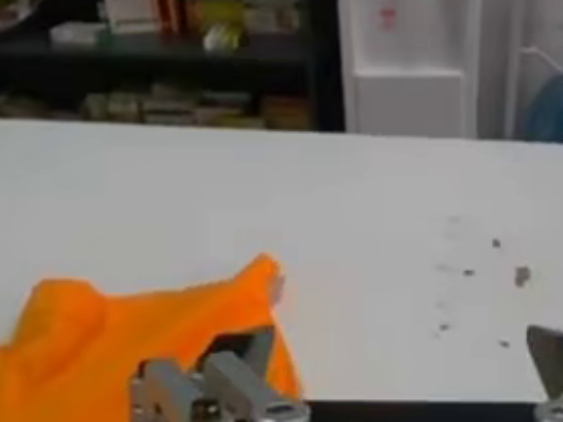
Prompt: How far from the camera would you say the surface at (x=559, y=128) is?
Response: 1.51 meters

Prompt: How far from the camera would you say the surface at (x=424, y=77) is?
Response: 1.40 meters

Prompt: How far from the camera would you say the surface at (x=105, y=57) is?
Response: 1.69 meters

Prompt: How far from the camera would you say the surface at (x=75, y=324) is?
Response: 0.35 meters

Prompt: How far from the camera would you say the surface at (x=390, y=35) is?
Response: 1.39 meters

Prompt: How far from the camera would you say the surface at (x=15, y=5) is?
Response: 1.85 meters

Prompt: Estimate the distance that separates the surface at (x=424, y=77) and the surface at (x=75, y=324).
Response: 1.19 meters

